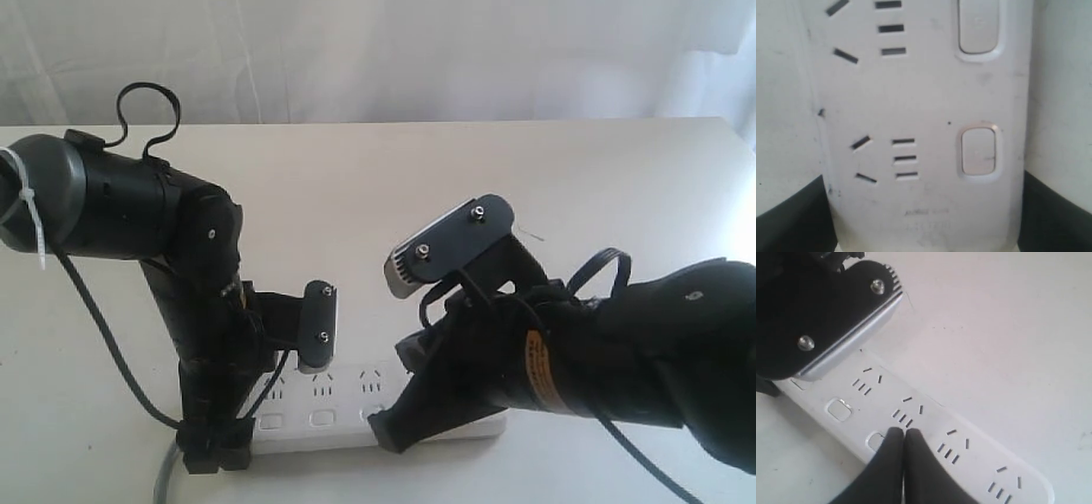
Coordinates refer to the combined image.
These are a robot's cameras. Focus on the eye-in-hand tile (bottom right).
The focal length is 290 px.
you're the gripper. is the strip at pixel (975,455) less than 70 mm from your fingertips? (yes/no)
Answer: no
